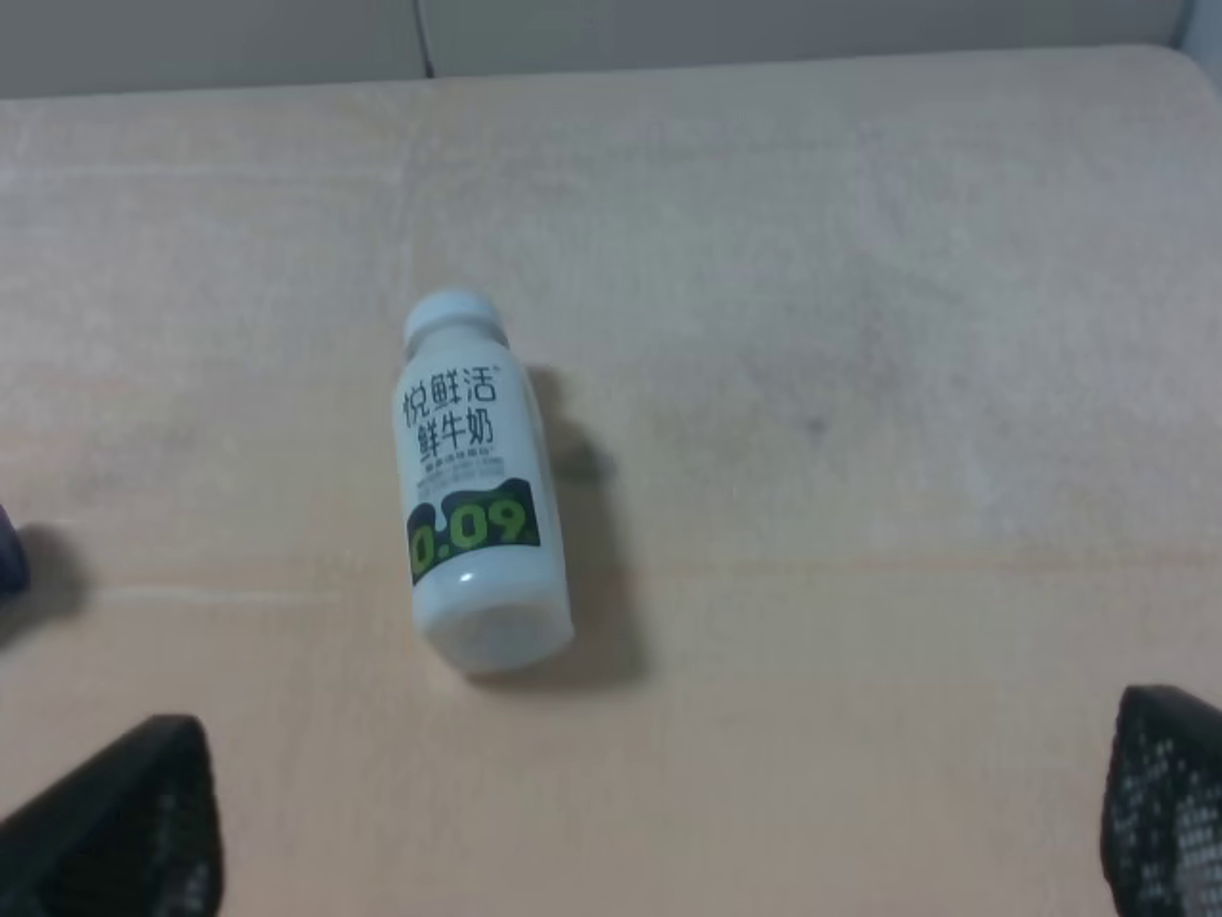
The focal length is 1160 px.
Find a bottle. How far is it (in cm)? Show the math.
Position in the image: (489, 593)
Opposite edges: (401, 489), (549, 471)
Span in pixels = √((549 - 401)² + (489 - 471)²) = 149 px
Physical span ≈ 5.0 cm
Depth = focal length · physical span / span in pixels = 1160 · 5.0 / 149 = 38.9 cm
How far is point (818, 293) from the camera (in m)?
0.533
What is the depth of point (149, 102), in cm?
64.0
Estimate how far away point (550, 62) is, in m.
0.652
